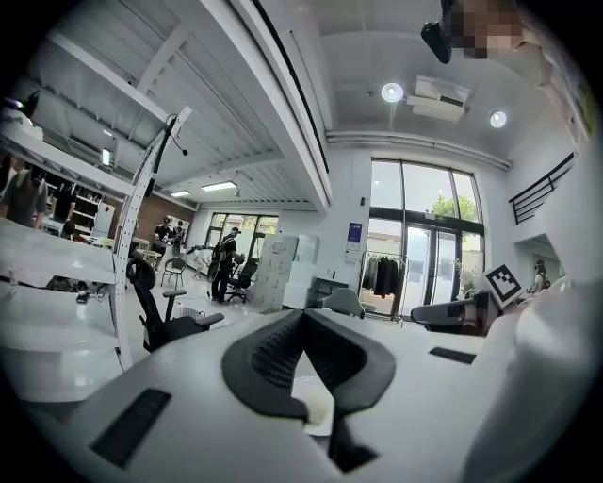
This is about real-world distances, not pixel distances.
How far are the spot at (300,225) and the spot at (266,278) from each other? Answer in a sentence. Answer: The spot at (300,225) and the spot at (266,278) sit about 160 cm from each other.
Depth of the spot at (343,168) from the viewer? Answer in a sentence. Answer: The estimated depth of the spot at (343,168) from the camera is 369 cm.
Report the depth value at the spot at (266,278). Answer in a sentence. Answer: The camera sees the spot at (266,278) at a depth of 329 cm.
Report the depth value at the spot at (421,303). Answer in a sentence. Answer: The spot at (421,303) sits 272 cm from the camera.
Taking the spot at (190,150) as the closer one, how much farther is the spot at (344,170)? Answer in a sentence. Answer: Behind the spot at (190,150), at a greater camera distance, sits the spot at (344,170), by 161 cm.
The spot at (254,308) — depth? Answer in a sentence. Answer: Along the camera's viewing axis, the spot at (254,308) is 298 cm out.
The spot at (421,303) is how far from the spot at (344,170)? Answer in a sentence. Answer: A straight line from the spot at (344,170) to the spot at (421,303) would be 402 cm long.
